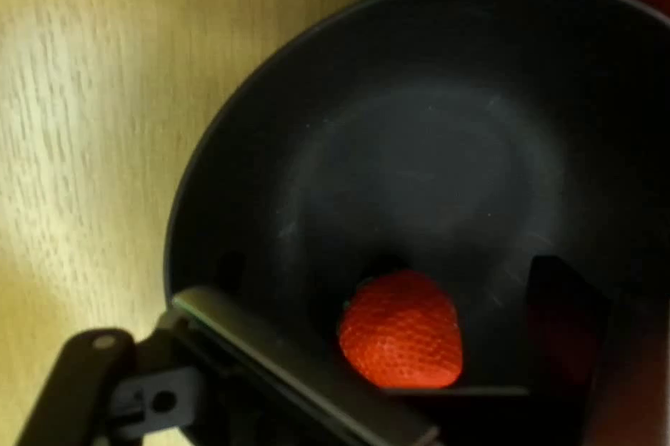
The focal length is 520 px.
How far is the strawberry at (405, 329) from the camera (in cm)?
18.8
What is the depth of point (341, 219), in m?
0.21
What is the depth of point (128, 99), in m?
0.20
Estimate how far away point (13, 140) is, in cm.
20.0
